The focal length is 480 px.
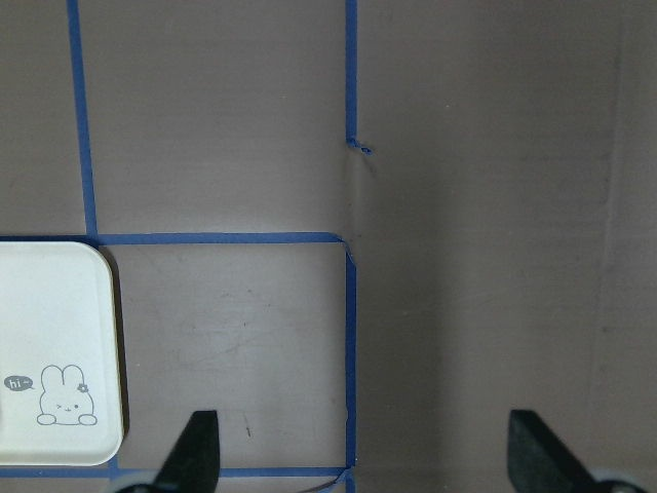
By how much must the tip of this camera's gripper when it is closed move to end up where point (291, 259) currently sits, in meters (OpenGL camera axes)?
(-0.050, 0.047, -0.287)

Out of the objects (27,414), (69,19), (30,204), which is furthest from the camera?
(27,414)

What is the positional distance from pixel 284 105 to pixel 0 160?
0.264 meters

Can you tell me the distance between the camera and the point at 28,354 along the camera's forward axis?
460 mm

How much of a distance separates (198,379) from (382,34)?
0.364 meters

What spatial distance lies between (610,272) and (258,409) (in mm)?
364

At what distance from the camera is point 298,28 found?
1.357 feet

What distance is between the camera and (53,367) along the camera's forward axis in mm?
462

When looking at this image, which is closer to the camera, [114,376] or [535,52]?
[535,52]

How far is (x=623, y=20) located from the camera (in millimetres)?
414

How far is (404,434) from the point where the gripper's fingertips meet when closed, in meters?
0.348

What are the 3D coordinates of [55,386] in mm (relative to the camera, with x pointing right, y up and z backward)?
(-269, -135, -465)

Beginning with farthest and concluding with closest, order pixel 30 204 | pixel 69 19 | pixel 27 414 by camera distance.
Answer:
pixel 27 414
pixel 30 204
pixel 69 19

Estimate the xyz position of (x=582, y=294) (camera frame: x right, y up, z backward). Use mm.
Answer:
(240, -44, -455)

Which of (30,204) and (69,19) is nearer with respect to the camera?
(69,19)

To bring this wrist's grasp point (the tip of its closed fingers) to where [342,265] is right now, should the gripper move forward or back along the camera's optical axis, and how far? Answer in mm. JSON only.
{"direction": "forward", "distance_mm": 288}

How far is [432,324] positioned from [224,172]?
0.796 feet

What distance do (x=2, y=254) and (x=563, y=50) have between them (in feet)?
1.778

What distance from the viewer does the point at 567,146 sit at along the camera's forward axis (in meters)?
0.431

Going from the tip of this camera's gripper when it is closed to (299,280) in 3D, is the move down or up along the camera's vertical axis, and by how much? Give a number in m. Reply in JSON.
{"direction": "up", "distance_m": 0.027}

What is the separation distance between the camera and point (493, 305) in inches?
17.95

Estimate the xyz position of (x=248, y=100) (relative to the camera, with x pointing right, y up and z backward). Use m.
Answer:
(-0.073, 0.132, -0.423)

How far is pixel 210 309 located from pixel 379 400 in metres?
0.187

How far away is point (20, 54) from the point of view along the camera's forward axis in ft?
1.366

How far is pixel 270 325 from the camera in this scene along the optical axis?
1.503 ft

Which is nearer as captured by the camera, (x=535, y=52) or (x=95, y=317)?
(x=535, y=52)

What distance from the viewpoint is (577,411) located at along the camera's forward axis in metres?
0.475
